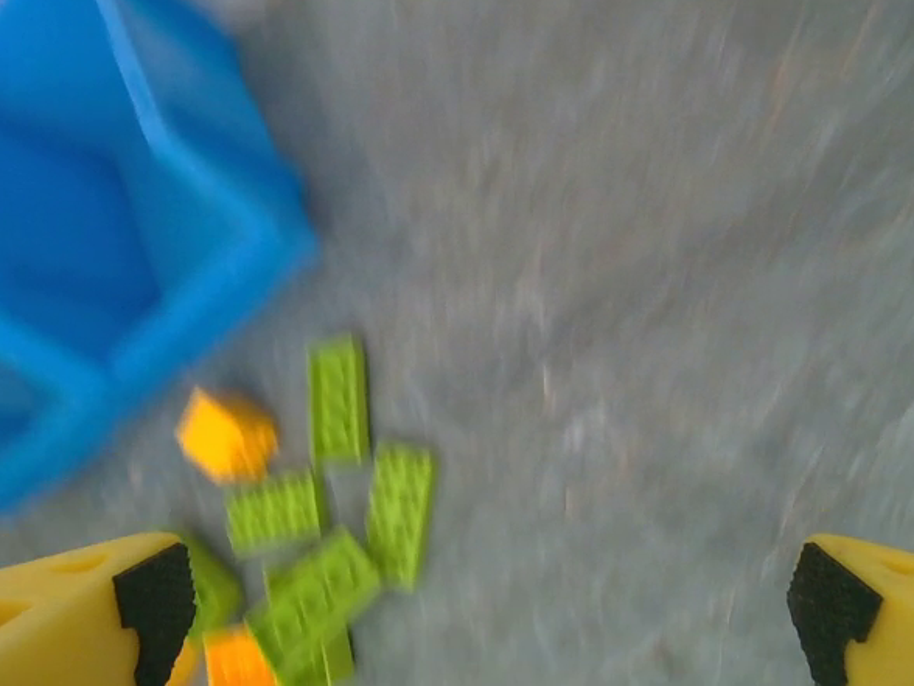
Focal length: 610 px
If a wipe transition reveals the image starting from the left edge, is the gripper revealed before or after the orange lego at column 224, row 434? after
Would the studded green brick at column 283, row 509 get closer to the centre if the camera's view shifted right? no
